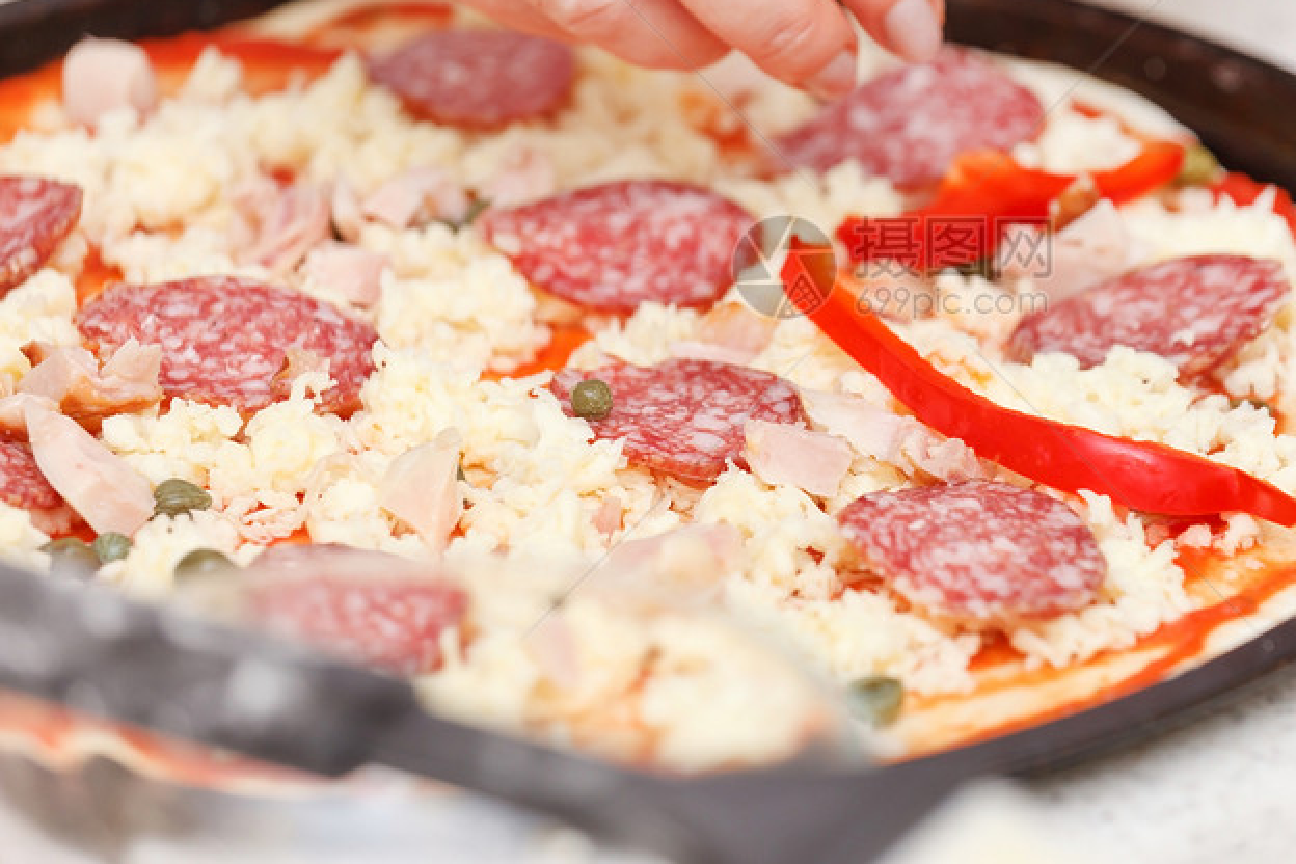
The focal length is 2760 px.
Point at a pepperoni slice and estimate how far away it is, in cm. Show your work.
Location: (235, 339)
Endpoints: (77, 314), (370, 362)
Size in the image = √((370 - 77)² + (362 - 314)²) = 297 px
Physical size ≈ 5.0 cm
Distance = focal length · physical size / size in the image = 2760 · 5.0 / 297 = 46.5 cm
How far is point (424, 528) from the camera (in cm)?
42.2
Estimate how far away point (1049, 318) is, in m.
0.494
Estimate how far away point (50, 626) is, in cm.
34.1
